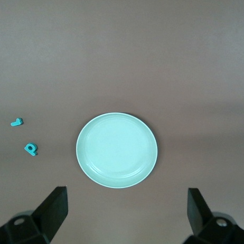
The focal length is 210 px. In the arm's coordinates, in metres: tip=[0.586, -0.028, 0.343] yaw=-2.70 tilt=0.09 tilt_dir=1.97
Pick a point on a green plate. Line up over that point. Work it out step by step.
Green plate: at (116, 150)
Going straight down, the gripper lands at: (137, 113)
Offset right in the picture ~ -0.054 m
Offset up in the picture ~ -0.094 m
Picture right, in the arm's axes = (cos(yaw), sin(yaw)) = (cos(-2.70), sin(-2.70)) = (-0.904, -0.427)
Picture up, in the arm's axes = (-sin(yaw), cos(yaw)) = (0.427, -0.904)
Move = offset right * picture right + offset up * picture up = -0.054 * (-0.904, -0.427) + (-0.094) * (0.427, -0.904) = (0.009, 0.108) m
Target = tip + move = (0.586, -0.028) + (0.009, 0.108) = (0.595, 0.080) m
Distance to move = sqrt(0.009**2 + 0.108**2) = 0.108 m
Lined up before moving (within 0.02 m)? 0.108 >= 0.02, so no
